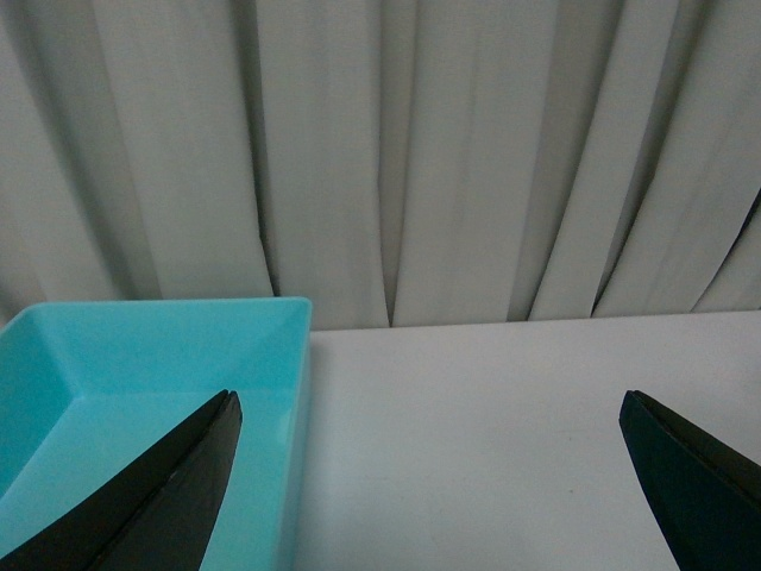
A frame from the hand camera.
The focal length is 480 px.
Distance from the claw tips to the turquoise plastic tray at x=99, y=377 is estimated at four hundred forty-one millimetres.
